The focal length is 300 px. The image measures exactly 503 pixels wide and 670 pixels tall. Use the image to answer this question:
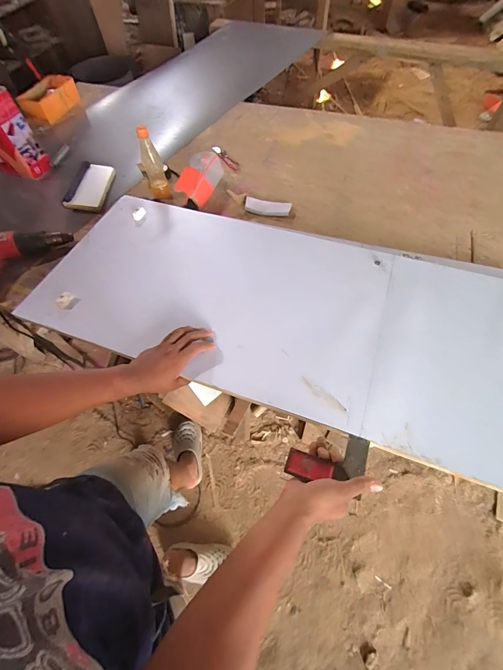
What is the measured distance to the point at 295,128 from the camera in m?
1.240

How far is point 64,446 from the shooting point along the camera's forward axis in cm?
146.3

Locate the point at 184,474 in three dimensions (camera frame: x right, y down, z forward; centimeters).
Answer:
(-25.9, 53.8, 116.4)

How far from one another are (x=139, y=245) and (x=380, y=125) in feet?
3.730

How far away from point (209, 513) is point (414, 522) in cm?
85.3

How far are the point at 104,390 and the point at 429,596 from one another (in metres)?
1.429

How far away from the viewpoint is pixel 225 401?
56.30 inches

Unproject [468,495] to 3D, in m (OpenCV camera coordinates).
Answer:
(0.891, 0.659, 1.240)

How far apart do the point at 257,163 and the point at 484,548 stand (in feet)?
5.601

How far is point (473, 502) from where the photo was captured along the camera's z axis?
4.043ft

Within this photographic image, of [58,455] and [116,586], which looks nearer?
[116,586]

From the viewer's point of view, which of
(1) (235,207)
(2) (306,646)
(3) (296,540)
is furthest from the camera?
(2) (306,646)

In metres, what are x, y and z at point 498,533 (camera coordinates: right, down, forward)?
(0.968, 0.778, 1.182)

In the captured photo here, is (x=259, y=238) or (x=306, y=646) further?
(x=306, y=646)

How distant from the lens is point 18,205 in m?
1.049

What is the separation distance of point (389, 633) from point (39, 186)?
2.054 metres

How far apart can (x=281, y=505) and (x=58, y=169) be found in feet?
4.449

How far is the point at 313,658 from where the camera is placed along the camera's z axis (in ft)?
3.491

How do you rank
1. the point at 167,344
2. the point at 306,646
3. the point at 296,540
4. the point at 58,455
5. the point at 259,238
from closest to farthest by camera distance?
the point at 296,540, the point at 167,344, the point at 259,238, the point at 306,646, the point at 58,455

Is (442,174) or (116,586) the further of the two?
(442,174)

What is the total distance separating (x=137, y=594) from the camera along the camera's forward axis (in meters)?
0.375

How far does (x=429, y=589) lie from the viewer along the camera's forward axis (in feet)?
3.774

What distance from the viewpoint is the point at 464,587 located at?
3.747ft
